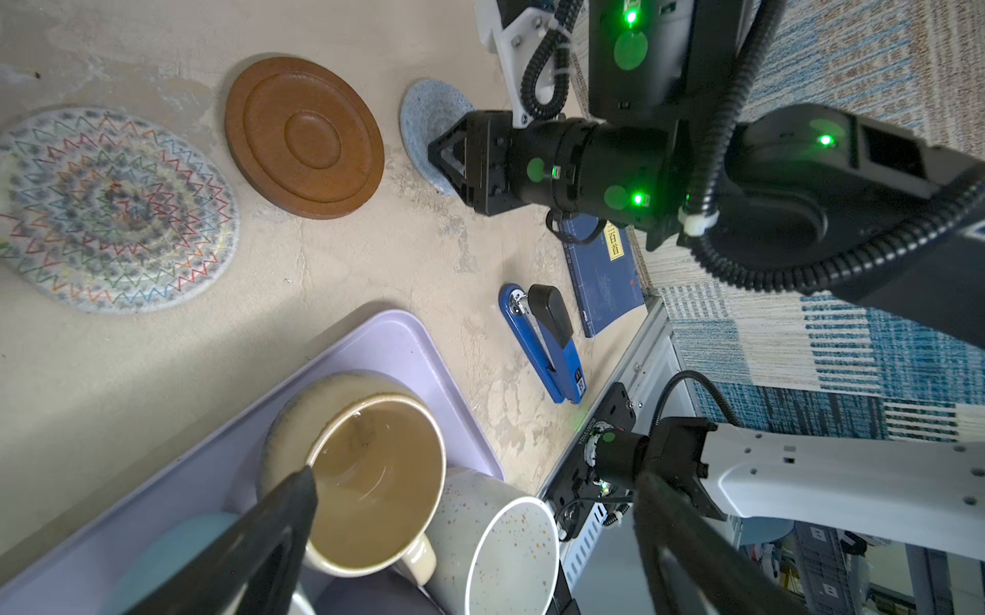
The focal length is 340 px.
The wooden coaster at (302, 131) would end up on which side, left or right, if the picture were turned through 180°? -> right
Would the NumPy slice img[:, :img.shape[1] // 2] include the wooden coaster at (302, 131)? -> yes
